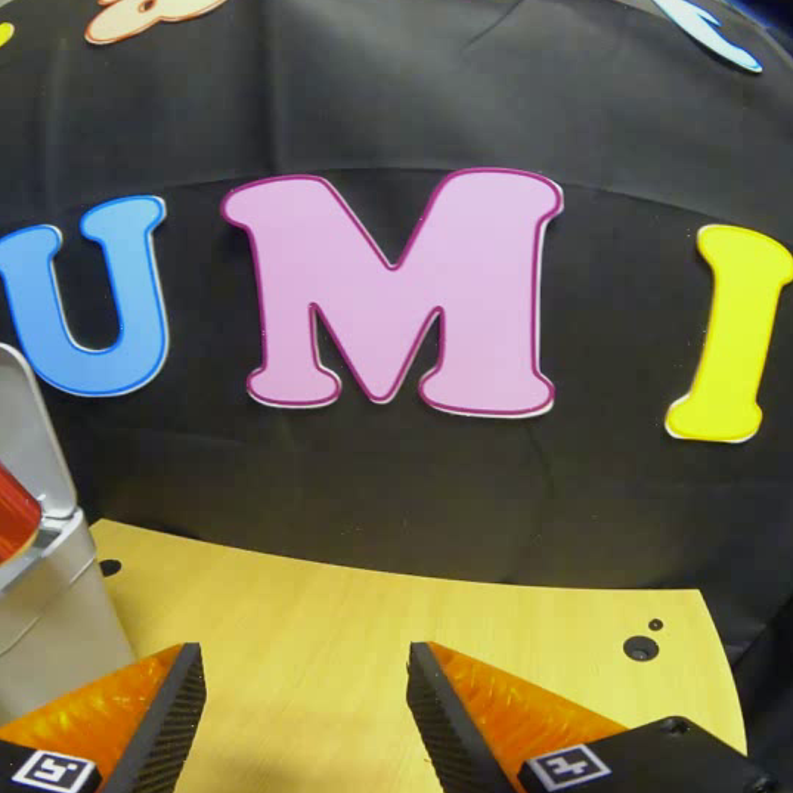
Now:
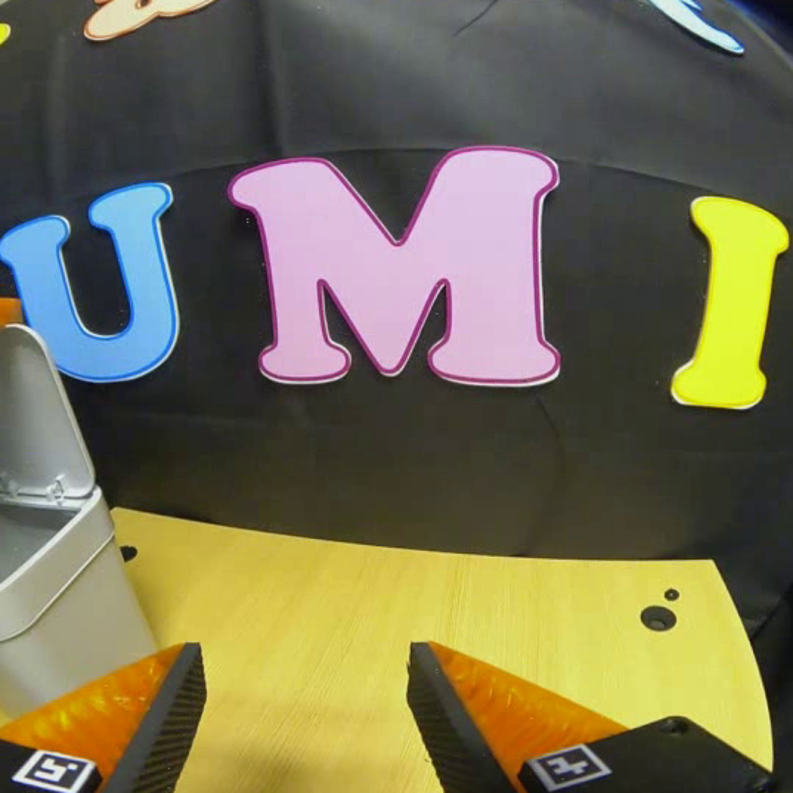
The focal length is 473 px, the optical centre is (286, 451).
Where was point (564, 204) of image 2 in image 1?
[567, 230]
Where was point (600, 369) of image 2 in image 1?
[594, 401]
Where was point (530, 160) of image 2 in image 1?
[534, 183]
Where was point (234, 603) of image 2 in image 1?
[217, 619]
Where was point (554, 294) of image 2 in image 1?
[551, 324]
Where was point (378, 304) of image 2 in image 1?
[371, 330]
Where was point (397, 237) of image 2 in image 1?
[393, 260]
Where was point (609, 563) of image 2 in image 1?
[593, 591]
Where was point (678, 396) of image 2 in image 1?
[672, 430]
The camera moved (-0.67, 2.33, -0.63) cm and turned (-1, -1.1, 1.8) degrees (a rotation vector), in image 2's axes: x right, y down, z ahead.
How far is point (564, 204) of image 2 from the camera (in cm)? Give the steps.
In image 1: (567, 230)
Lens distortion: too large to triangulate
Estimated depth ≈ 37.3 cm
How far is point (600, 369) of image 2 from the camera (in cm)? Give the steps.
In image 1: (594, 401)
Lens distortion: too large to triangulate
Estimated depth ≈ 46.4 cm
